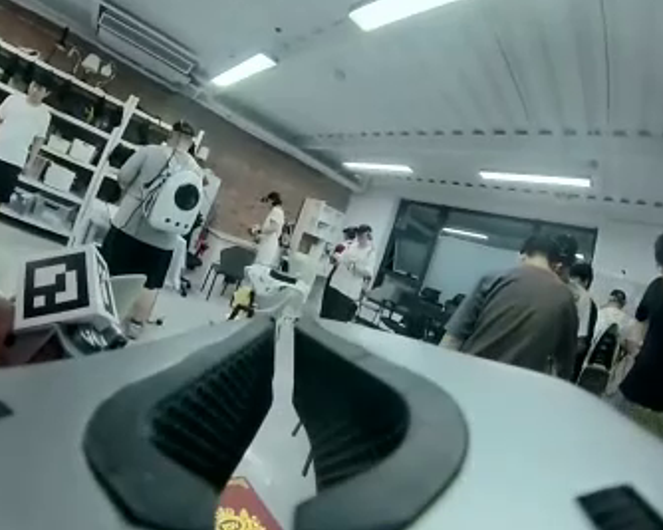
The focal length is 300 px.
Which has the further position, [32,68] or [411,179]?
[411,179]

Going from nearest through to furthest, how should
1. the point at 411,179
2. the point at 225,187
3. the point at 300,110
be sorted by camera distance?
the point at 300,110 < the point at 225,187 < the point at 411,179

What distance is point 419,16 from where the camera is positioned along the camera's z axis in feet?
5.234

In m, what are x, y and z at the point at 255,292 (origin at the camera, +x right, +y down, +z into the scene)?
(-0.625, 0.245, 2.490)

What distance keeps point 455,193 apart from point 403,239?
118.2cm

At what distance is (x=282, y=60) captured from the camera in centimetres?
246.0

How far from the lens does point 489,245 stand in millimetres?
4689

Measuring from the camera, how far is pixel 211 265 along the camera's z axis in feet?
12.873

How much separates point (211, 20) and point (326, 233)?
3851 millimetres

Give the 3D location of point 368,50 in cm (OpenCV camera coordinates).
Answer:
(37.8, -178.8, 213.2)

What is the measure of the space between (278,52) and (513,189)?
3943 mm

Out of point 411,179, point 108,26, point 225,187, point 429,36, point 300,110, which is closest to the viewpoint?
point 429,36

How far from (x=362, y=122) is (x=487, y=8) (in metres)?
2.407

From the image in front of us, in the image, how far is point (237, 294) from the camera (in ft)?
7.986

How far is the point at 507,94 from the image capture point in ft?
7.077

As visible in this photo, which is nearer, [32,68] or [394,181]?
[32,68]

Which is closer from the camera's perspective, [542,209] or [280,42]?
[280,42]

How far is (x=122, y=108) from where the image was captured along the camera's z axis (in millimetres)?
2665

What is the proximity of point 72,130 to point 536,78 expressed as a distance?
483.5cm

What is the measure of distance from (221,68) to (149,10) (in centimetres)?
121.5

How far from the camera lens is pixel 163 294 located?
312.9cm

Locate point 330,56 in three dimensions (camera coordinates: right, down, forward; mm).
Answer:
(47, -1925, 2359)

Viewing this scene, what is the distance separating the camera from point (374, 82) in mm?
2616
